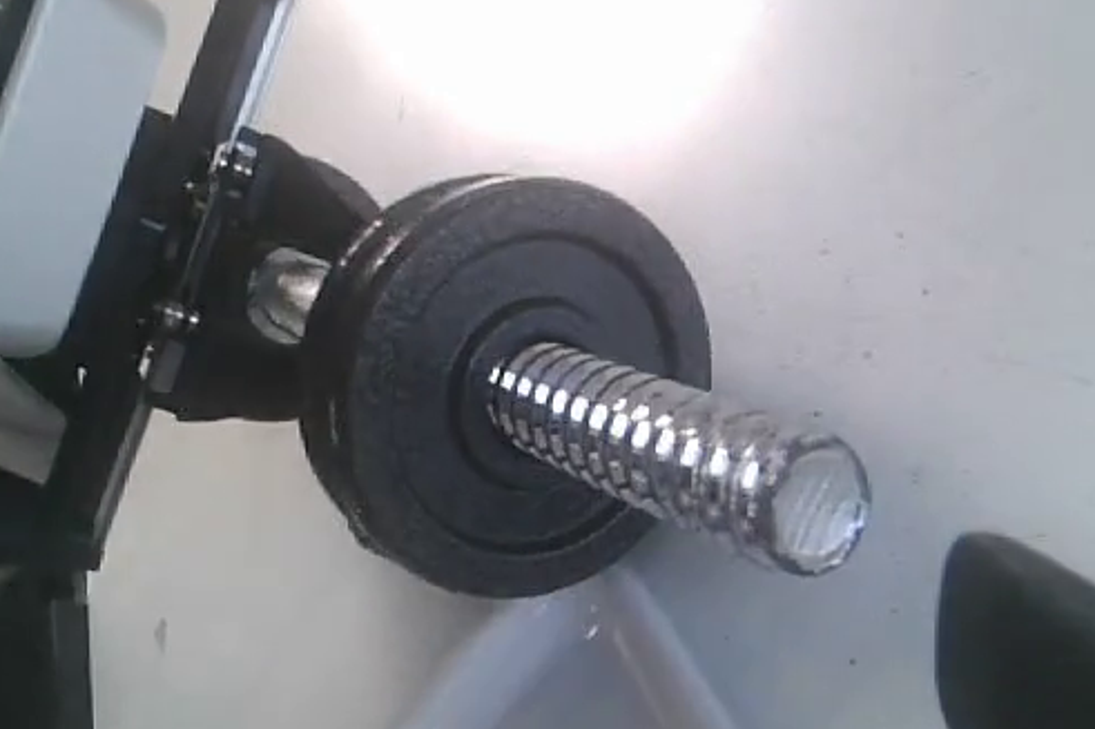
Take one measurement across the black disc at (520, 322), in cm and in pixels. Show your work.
True size ~ 7.6 cm
Edge pixels: (418, 573), (578, 183)
Apparent size = sqrt((578 - 418)**2 + (573 - 183)**2) = 422 px
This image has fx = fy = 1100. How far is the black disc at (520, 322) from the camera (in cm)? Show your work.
Distance from the camera = focal length * true size / apparent size = 1100 * 7.6 / 422 = 19.8 cm
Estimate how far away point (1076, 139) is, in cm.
20.0
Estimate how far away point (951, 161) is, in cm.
21.9
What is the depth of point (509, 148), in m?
0.353
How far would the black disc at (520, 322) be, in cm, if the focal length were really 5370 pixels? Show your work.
Distance from the camera = focal length * true size / apparent size = 5370 * 7.6 / 422 = 96.7 cm
